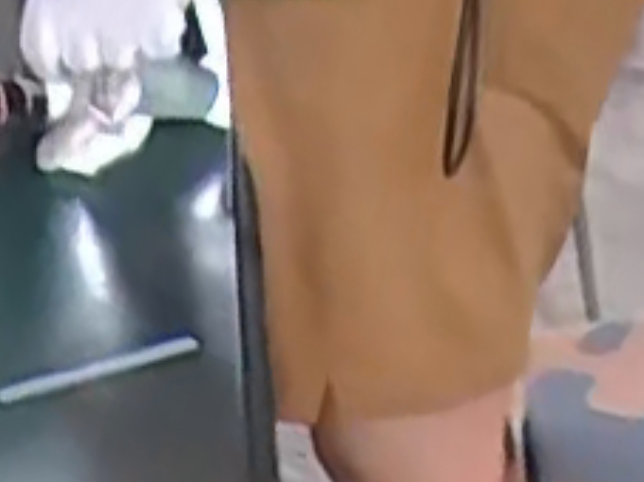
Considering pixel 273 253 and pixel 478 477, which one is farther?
pixel 478 477

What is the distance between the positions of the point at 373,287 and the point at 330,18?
182 millimetres

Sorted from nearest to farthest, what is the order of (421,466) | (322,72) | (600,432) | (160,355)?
(160,355)
(322,72)
(421,466)
(600,432)

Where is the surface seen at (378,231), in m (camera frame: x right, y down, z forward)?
(0.036, -0.006, 1.026)

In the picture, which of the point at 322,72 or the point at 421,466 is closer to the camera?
the point at 322,72

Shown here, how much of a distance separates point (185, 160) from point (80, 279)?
16.3 centimetres

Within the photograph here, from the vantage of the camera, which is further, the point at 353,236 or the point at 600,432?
the point at 600,432

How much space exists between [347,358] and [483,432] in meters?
0.339

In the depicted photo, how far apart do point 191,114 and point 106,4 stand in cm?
24.0

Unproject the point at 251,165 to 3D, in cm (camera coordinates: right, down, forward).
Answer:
(-4.6, -4.8, 103.2)

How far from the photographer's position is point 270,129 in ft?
3.296

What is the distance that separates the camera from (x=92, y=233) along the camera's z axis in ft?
3.269

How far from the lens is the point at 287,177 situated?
3.306 feet

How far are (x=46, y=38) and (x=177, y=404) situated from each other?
25.3 cm

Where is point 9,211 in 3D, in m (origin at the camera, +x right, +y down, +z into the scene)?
(-0.202, -0.020, 1.023)

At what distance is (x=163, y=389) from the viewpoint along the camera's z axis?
29.70 inches

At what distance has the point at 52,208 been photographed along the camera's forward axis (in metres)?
1.015

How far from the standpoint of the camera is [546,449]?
1452 millimetres

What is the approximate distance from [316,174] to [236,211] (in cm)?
8.9

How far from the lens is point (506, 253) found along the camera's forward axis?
112.1 cm

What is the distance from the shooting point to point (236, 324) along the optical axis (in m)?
0.819

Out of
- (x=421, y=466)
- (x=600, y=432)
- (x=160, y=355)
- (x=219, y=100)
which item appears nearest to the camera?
(x=160, y=355)

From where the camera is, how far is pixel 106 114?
981 mm
